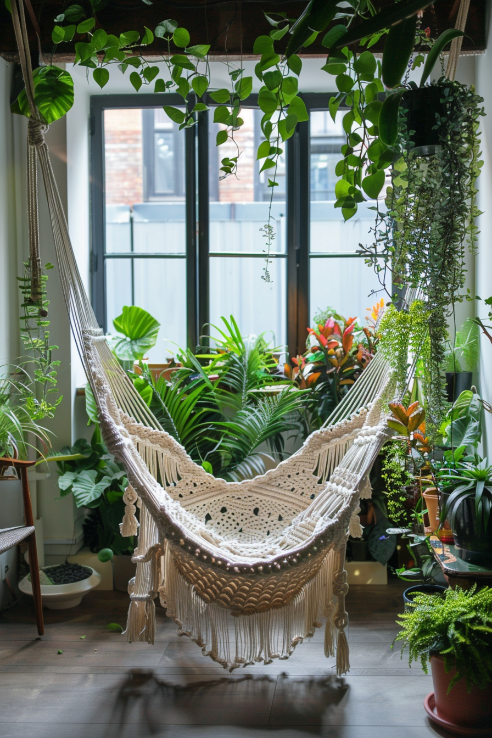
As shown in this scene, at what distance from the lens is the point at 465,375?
2295 mm

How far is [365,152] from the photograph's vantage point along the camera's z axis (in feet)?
4.59

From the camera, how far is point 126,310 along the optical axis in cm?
286

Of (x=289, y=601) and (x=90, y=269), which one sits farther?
(x=90, y=269)

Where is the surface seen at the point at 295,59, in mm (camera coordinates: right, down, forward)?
(106, -664, 1377)

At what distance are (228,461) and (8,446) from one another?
0.85 m

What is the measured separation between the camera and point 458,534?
5.56 ft

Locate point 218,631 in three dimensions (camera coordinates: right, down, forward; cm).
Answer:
(-8, 78, 189)

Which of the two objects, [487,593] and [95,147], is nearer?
[487,593]

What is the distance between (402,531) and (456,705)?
1.81 feet

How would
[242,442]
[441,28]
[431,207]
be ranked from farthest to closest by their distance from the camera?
[242,442]
[441,28]
[431,207]

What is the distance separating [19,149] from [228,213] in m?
0.93

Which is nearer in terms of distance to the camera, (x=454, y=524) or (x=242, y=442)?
(x=454, y=524)

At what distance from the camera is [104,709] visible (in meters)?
1.71

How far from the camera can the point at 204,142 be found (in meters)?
2.93

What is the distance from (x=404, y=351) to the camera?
1.75m

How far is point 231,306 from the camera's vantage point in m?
3.01

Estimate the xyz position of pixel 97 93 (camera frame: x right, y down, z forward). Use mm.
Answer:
(-679, -1261, 2932)

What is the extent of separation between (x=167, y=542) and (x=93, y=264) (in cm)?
159

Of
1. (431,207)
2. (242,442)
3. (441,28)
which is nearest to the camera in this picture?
(431,207)

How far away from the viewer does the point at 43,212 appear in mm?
2643

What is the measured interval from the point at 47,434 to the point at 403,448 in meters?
1.50

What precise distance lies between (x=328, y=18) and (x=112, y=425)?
4.31 ft
